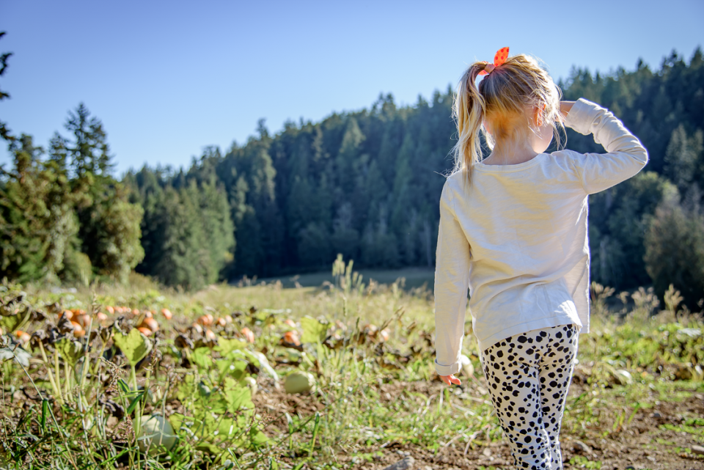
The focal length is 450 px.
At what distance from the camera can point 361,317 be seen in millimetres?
1808

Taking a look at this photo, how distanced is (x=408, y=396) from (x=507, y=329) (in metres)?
1.40

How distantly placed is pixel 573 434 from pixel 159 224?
32.6 metres

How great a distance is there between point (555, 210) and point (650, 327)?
4262 millimetres

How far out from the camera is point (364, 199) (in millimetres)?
50400

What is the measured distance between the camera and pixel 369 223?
155 ft

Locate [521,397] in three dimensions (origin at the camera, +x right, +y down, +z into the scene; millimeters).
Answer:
(450, 431, 1194)

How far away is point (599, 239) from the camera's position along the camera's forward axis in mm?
32377

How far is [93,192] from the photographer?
19.5 metres

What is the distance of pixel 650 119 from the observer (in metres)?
43.3

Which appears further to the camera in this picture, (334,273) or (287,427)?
(334,273)

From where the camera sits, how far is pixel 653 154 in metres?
40.4

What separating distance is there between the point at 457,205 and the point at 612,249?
33.9m

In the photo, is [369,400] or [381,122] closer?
[369,400]

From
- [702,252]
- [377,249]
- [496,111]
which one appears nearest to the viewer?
[496,111]

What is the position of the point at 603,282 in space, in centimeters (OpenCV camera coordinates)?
(1692, 321, 3021)

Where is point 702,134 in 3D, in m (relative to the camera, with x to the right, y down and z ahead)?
(30.00, -8.59, 38.32)

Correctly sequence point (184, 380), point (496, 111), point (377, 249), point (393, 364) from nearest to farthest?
point (496, 111) → point (184, 380) → point (393, 364) → point (377, 249)

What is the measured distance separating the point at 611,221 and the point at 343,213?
85.2 feet

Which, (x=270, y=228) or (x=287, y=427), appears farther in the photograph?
(x=270, y=228)

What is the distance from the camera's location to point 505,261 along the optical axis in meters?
1.21

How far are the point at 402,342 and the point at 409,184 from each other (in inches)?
1778

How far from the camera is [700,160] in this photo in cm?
3476
